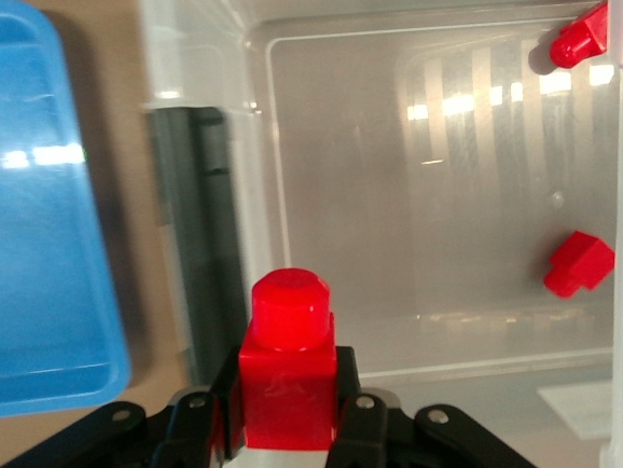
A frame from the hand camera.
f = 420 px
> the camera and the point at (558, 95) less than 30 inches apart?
Yes
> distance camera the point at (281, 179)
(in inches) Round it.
14 inches
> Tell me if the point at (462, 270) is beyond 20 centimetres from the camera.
Yes
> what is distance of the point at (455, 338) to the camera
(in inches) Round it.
16 inches
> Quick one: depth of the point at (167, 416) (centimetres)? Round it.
12 centimetres
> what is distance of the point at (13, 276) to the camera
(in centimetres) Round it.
37 centimetres
